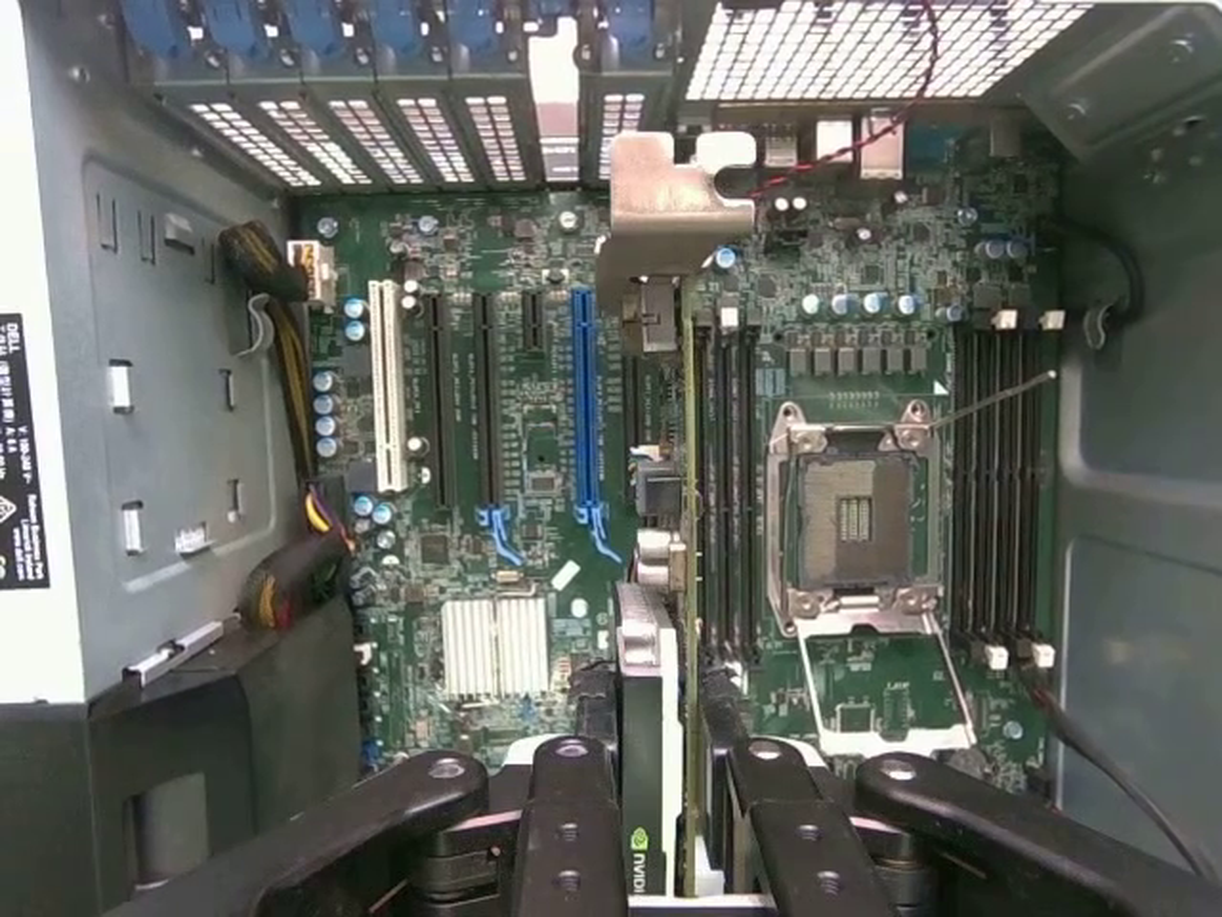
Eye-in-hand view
Operator: If the CPU socket had to be moved to sit on the centre marker, should it go left or right? Return JSON.
Robot: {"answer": "left"}
Operator: To retreat from the CPU socket, should a gripper at the image's centre head right or left in the picture? Return JSON.
Robot: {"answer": "left"}
